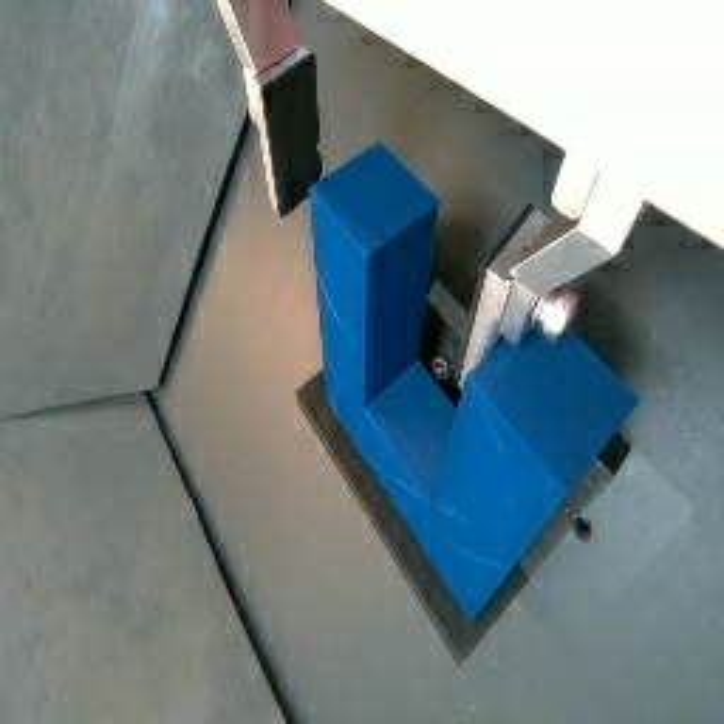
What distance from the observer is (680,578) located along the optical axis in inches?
6.30

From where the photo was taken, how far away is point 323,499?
267 millimetres

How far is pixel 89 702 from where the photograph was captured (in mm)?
290

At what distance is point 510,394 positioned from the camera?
0.109 meters

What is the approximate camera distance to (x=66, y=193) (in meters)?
0.317

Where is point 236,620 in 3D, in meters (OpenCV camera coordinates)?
(-0.082, 0.135, 0.305)

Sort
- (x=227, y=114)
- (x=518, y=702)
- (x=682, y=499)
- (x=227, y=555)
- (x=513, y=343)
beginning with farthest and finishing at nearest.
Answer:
1. (x=227, y=555)
2. (x=227, y=114)
3. (x=518, y=702)
4. (x=682, y=499)
5. (x=513, y=343)

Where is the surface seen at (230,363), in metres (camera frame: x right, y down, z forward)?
(-0.090, 0.001, 0.322)

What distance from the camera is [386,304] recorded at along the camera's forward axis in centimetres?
15.2

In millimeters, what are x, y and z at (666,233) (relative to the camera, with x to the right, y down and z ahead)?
(115, -36, 161)

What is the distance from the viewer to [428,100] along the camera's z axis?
0.220 meters

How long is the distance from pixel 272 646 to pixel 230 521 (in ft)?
0.236

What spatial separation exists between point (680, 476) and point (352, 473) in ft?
0.424

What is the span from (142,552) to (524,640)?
271mm

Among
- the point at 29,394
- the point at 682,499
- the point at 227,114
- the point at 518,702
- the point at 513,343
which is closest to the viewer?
the point at 513,343

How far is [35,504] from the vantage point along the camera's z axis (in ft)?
1.151

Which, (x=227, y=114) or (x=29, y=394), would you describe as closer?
(x=227, y=114)

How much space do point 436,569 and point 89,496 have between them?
29.8 centimetres

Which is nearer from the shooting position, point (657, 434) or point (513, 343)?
point (513, 343)

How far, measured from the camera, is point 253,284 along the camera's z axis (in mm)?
305

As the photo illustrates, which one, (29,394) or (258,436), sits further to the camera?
(29,394)

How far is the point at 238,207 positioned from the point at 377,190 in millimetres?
196

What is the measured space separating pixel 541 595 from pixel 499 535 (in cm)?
8.1
